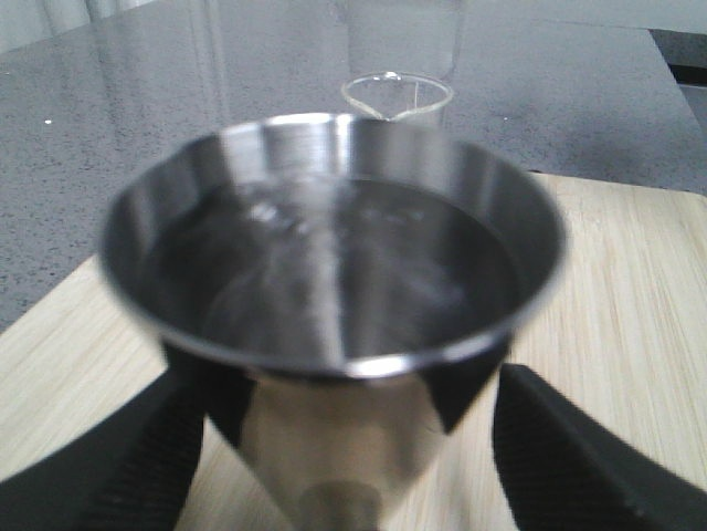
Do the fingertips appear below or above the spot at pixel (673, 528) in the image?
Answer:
Above.
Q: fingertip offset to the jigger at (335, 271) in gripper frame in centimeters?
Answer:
0.3 cm to the left, then 2.9 cm up, then 0.0 cm back.
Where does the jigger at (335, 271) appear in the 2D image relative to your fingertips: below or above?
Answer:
Above.
